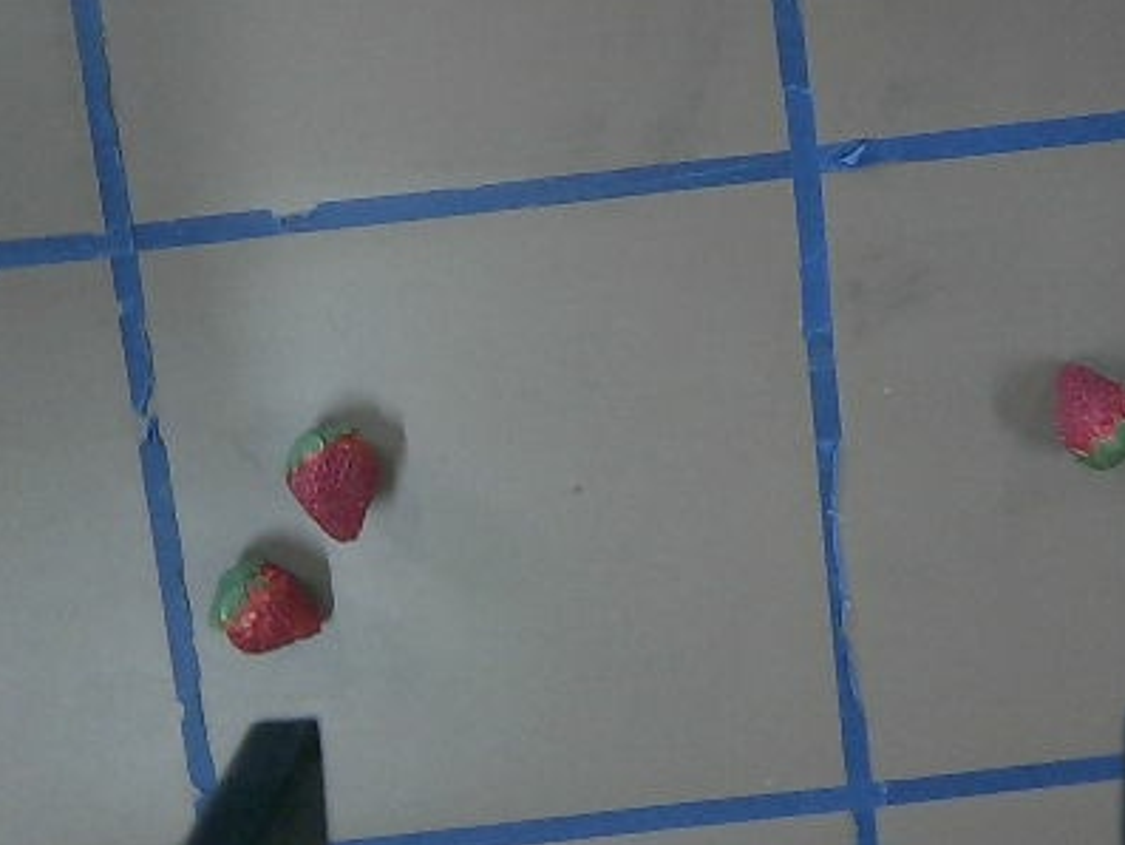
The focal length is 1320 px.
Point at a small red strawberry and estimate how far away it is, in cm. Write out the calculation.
Pixel: (1106, 421)
Edge pixels: (1064, 444), (1122, 386)
Size in the image = sqrt((1122 - 1064)^2 + (444 - 386)^2) = 82 px
Real size ≈ 2.8 cm
Depth = focal length * real size / size in the image = 1320 * 2.8 / 82 = 45.1 cm
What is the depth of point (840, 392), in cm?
47.4
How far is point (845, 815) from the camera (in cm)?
49.6
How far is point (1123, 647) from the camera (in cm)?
48.8
